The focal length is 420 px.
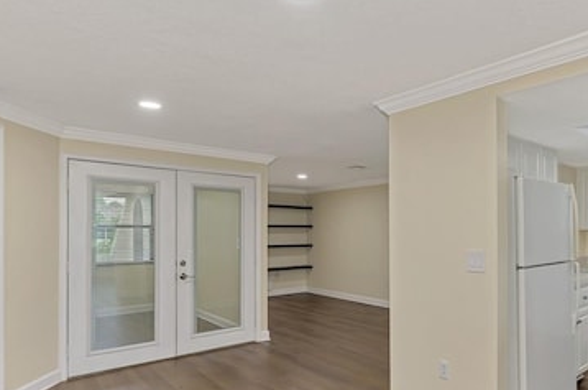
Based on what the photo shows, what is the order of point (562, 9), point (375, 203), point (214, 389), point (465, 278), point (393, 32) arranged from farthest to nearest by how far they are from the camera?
point (375, 203), point (214, 389), point (465, 278), point (393, 32), point (562, 9)

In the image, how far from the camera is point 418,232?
289cm

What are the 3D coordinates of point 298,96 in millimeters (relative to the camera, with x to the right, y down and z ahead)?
(70, -690, 3094)

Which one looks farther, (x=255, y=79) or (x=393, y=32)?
(x=255, y=79)

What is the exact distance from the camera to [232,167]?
210 inches

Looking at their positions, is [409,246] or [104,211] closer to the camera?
[409,246]

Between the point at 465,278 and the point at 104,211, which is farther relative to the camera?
the point at 104,211

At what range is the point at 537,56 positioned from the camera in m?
2.09

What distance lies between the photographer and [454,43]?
2.09 metres

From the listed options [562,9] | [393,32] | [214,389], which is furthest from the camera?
[214,389]

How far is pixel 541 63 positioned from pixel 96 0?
214 cm

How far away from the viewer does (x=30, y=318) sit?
401 centimetres

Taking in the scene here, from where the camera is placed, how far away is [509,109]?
2.62 meters

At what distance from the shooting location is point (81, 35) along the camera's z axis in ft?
7.79

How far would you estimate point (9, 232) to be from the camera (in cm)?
386

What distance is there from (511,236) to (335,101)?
1589mm

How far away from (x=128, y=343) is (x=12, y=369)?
1.06 meters

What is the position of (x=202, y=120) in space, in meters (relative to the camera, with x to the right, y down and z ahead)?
(-0.73, -0.62, 3.96)

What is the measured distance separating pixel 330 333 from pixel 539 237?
3.67 metres

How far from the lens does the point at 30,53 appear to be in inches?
105

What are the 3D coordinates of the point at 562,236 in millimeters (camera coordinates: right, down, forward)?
(2028, 306, 2780)

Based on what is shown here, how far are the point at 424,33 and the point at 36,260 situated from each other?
3.76 meters

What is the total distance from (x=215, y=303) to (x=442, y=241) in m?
3.28
